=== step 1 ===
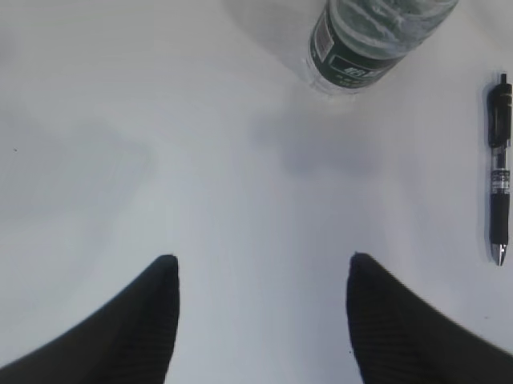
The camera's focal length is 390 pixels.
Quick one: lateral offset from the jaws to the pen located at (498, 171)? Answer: right: 174 millimeters
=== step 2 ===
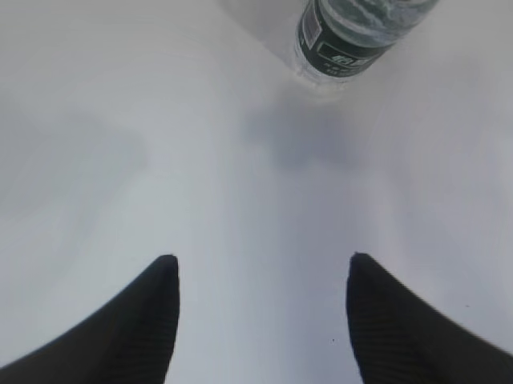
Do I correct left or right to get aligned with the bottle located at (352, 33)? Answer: right
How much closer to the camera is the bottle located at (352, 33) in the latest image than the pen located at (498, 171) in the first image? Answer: 89 millimeters
